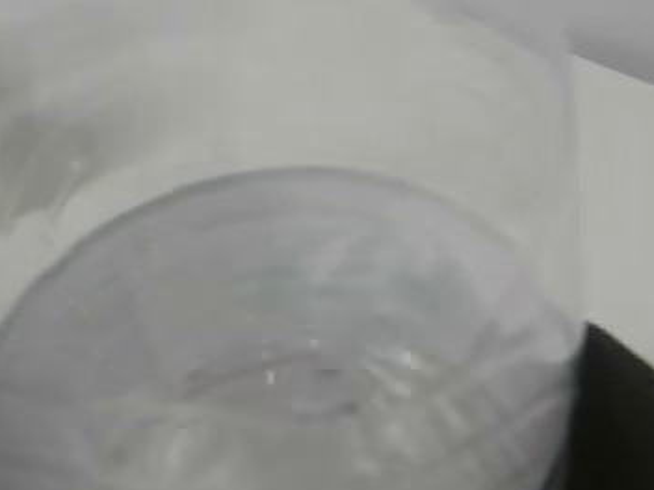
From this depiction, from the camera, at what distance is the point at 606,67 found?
0.344 m

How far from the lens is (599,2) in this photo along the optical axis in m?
0.331

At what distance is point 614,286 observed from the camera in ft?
0.853

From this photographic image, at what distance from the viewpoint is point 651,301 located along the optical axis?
0.832ft

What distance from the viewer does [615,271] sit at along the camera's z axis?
264 millimetres

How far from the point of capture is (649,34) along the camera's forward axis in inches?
12.67

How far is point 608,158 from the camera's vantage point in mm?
302

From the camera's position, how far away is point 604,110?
32.3 cm
